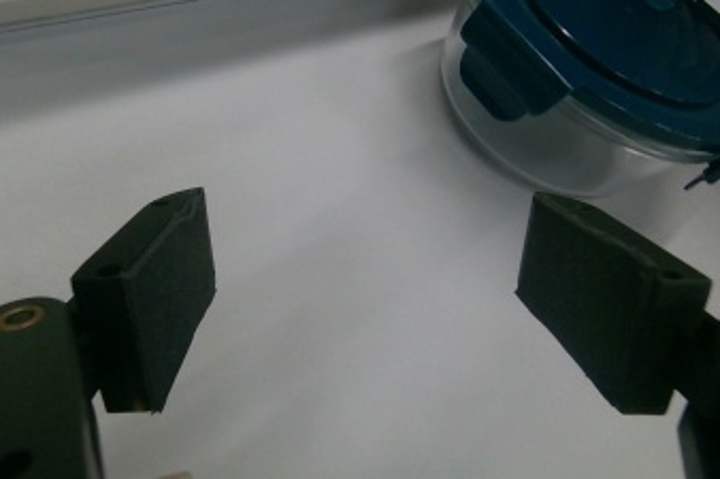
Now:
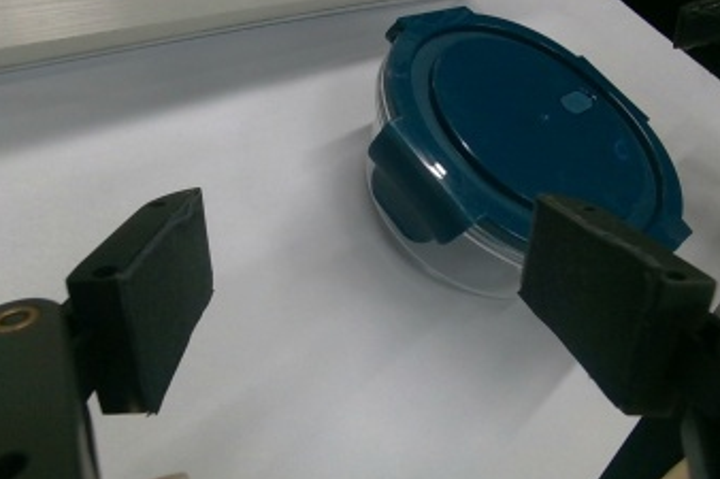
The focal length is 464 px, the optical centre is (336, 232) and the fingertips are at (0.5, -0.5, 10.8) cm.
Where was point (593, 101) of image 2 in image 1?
[674, 1]
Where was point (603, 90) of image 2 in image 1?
out of view
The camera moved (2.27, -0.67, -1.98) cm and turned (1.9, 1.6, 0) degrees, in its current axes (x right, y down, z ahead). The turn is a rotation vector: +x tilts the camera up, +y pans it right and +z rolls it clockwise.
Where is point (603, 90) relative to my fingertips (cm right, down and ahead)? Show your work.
Same point in image 1: out of view, so can't triangulate
Depth by eye ≈ 23.5 cm
Right of the camera ≈ 13.7 cm
Down from the camera ≈ -7.3 cm
Offset = (right, down, depth) − fingertips = (13.7, -7.3, 23.5) − (0.5, -0.5, 10.8) = (13.2, -6.8, 12.7) cm
Between the fingers? no
